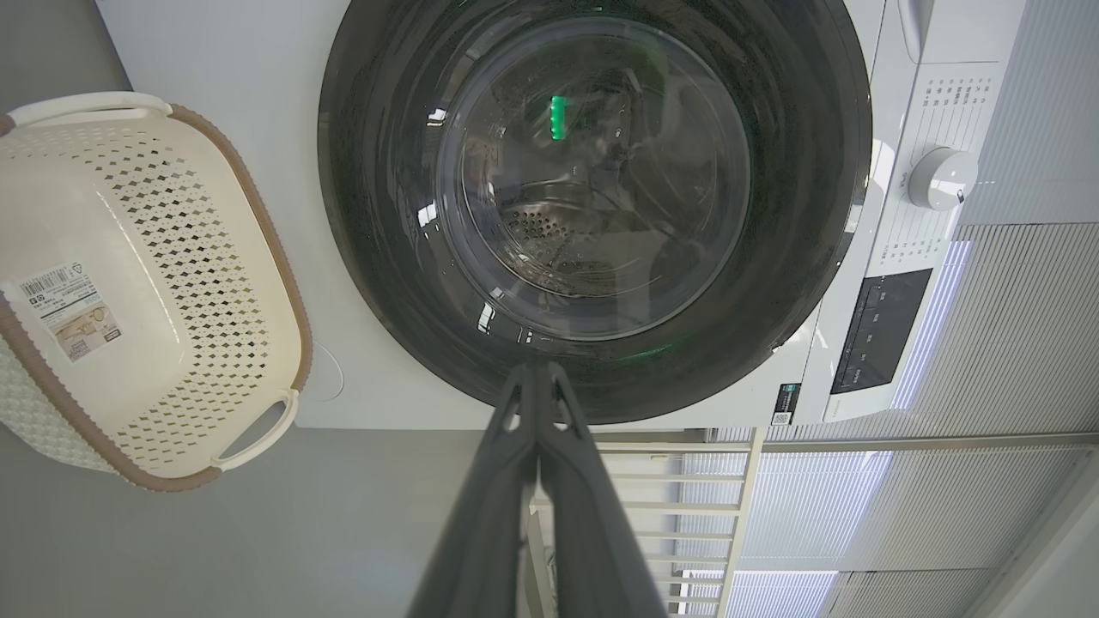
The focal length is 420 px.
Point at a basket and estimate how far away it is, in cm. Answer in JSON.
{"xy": [154, 329], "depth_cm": 41.3}
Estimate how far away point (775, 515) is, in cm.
152.8
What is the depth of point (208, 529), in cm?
45.5
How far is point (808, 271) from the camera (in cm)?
35.3
